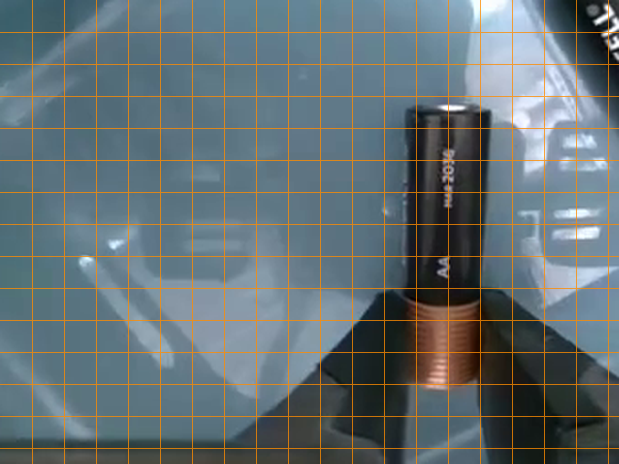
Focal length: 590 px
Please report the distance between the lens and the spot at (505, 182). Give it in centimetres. 11cm
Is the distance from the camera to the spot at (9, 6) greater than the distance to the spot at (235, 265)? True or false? false
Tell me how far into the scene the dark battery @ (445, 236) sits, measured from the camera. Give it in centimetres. 9cm
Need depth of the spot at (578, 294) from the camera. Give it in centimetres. 11cm
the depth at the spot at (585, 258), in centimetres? 11cm
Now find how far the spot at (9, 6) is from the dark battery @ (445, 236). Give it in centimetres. 8cm
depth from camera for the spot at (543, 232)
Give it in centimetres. 11cm
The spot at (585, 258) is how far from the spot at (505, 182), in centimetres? 2cm
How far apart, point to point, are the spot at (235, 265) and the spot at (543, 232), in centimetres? 6cm
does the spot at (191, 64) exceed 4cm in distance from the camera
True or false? true
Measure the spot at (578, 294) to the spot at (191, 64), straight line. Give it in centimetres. 8cm
